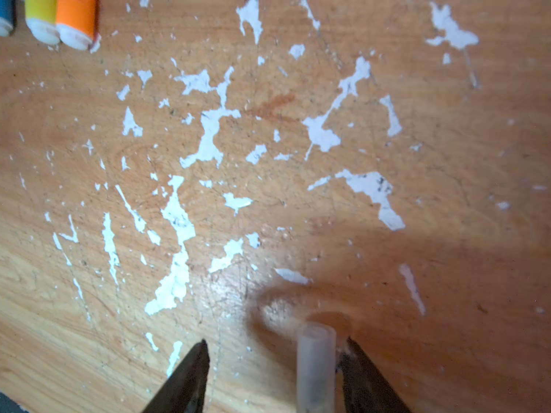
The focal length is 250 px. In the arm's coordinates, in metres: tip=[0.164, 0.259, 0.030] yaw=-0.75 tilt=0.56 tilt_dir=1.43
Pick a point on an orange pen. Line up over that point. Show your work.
Orange pen: pixel (84, 23)
Spot straight below the gripper: (285, 333)
Gap right in the picture ≈ -0.107 m
Gap up in the picture ≈ 0.145 m
Picture right, in the arm's axes = (cos(yaw), sin(yaw)) = (cos(-0.75), sin(-0.75)) = (0.732, -0.682)
Picture up, in the arm's axes = (-sin(yaw), cos(yaw)) = (0.682, 0.732)
Move = gap right × picture right + gap up × picture up = -0.107 × (0.732, -0.682) + 0.145 × (0.682, 0.732) = (0.021, 0.179) m
Target = tip + move = (0.164, 0.259) + (0.021, 0.179) = (0.185, 0.438) m
Distance to move = √(0.021² + 0.179²) = 0.180 m
Lined up already (within 0.02 m)? 0.180 ≥ 0.02, so no
